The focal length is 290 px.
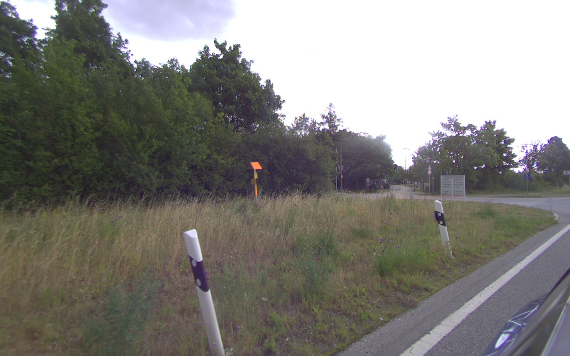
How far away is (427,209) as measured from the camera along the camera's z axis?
12.2 m

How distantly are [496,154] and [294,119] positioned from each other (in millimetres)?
28803

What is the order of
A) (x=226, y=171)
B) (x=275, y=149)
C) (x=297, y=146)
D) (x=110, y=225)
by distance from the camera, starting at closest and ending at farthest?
1. (x=110, y=225)
2. (x=226, y=171)
3. (x=297, y=146)
4. (x=275, y=149)

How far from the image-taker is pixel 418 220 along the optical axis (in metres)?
10.4

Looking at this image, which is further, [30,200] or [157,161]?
[157,161]

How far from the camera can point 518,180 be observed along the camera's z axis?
43255mm

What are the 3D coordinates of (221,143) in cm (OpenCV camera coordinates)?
(-286, -145, 1426)

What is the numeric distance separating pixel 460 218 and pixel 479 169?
35907 millimetres

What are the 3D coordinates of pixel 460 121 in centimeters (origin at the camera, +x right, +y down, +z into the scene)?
(2250, -646, 3704)

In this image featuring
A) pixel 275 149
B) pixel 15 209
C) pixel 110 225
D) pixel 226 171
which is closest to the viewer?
pixel 110 225

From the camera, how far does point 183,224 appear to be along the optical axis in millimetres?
7577

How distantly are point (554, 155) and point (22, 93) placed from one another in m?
74.1

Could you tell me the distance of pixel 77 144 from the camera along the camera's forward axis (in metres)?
9.97

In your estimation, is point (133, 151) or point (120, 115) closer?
point (133, 151)

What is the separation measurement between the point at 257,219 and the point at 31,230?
5005 millimetres

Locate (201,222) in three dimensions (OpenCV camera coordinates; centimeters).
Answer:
(-201, 116, 745)

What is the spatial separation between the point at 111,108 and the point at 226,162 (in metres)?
5.05

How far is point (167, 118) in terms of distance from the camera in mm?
12525

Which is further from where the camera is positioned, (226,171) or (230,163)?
(230,163)

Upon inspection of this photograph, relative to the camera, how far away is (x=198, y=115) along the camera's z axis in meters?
13.8

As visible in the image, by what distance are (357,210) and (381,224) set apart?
169cm

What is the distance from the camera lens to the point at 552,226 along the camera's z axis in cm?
927

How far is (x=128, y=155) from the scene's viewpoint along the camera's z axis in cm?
1114
